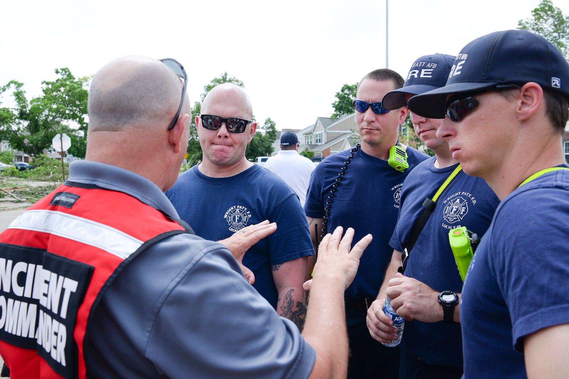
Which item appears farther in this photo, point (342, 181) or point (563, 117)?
point (342, 181)

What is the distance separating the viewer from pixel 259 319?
1235 mm

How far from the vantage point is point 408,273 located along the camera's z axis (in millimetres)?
2465

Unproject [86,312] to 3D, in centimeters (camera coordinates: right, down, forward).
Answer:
(-59, 37, 111)

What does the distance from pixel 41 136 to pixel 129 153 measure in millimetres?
58288

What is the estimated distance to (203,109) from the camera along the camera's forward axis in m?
3.26

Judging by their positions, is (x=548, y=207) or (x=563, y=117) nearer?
(x=548, y=207)

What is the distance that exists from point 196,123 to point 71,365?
255 centimetres

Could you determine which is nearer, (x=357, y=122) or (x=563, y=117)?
(x=563, y=117)

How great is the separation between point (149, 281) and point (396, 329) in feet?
5.64

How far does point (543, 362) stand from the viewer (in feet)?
3.17

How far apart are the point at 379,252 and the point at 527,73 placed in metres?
1.97

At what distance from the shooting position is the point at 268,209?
2926 millimetres

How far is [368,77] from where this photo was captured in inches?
134

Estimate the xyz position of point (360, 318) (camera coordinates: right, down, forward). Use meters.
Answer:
(0.63, 1.07, 3.07)

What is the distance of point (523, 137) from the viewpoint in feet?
4.56

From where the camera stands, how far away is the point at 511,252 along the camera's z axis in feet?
3.57

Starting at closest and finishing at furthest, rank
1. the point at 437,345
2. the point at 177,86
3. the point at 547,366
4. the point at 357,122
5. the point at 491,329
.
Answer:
the point at 547,366 → the point at 491,329 → the point at 177,86 → the point at 437,345 → the point at 357,122

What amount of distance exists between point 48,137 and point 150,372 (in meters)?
58.2

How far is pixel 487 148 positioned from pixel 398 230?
126 cm

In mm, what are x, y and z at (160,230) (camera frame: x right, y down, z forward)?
(-416, 136, 1238)

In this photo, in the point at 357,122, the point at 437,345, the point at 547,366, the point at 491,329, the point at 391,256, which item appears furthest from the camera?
the point at 357,122

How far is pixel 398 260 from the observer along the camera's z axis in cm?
283
